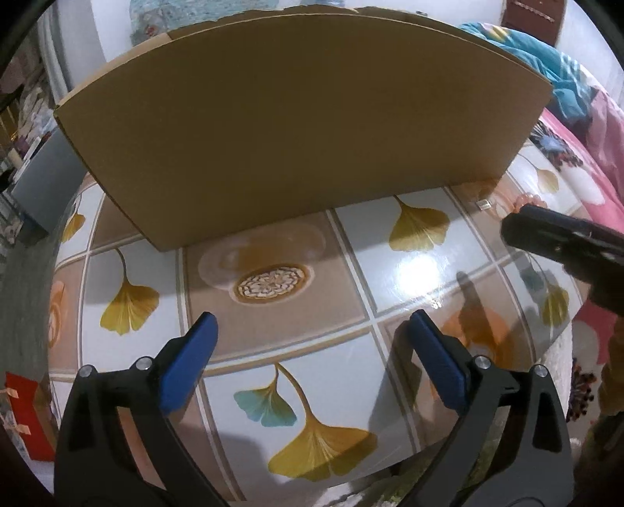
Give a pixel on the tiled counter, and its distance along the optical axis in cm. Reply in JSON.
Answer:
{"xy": [421, 269], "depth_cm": 13.1}

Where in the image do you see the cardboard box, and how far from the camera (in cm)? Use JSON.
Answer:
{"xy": [304, 117], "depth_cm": 8.7}

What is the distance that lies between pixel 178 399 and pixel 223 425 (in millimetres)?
43

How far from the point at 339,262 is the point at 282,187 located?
0.168 feet

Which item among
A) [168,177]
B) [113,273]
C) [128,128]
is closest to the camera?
[128,128]

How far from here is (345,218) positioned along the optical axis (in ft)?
0.49

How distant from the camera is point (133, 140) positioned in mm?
67

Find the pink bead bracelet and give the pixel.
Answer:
[527,199]

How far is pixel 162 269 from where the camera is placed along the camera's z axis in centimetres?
13.0

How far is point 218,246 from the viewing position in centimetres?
13.9

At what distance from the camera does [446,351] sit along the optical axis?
0.07m

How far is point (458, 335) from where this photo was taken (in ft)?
0.36

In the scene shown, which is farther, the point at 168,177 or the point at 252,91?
the point at 168,177

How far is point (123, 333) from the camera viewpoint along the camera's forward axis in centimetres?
10.7

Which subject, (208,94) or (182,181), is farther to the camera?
(182,181)

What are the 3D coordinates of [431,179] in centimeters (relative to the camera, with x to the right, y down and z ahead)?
(8.4, -4.9, 15.1)

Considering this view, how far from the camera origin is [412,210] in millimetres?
152

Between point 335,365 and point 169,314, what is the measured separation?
96 mm

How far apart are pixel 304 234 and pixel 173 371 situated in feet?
0.34

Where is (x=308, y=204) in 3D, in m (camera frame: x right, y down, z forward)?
(-0.003, -0.026, 0.140)
